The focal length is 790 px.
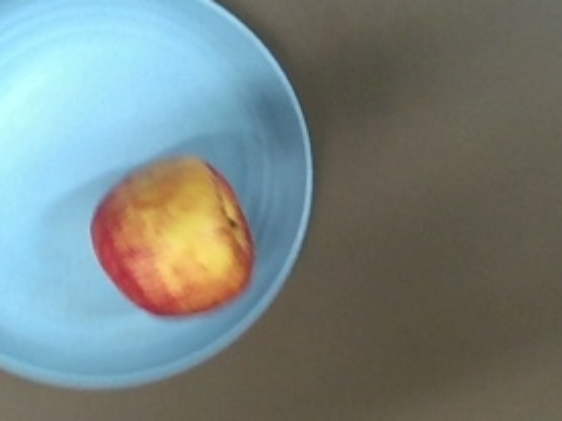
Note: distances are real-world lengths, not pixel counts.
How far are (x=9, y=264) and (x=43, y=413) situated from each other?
88 millimetres

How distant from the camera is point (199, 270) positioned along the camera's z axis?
0.342 meters

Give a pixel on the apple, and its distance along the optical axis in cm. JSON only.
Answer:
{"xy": [170, 238], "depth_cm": 33.7}

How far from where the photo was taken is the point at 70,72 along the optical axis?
0.371 meters

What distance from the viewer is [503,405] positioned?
480 millimetres

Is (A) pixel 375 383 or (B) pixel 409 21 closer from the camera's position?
(B) pixel 409 21

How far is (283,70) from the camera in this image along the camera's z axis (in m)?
0.401

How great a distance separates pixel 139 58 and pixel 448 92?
164 millimetres

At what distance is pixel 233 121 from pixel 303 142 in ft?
0.119

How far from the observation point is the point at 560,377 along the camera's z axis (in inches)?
19.06

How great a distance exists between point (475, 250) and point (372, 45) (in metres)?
0.130

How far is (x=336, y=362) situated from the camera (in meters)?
0.449

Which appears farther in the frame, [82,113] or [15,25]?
[82,113]

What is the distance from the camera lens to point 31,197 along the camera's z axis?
38.4 centimetres

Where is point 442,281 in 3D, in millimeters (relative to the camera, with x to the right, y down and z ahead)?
(89, 39, 451)

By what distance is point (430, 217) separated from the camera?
0.440 metres

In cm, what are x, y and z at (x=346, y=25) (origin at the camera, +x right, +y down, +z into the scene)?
(3.3, -9.4, 40.3)

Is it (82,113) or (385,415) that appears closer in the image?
(82,113)
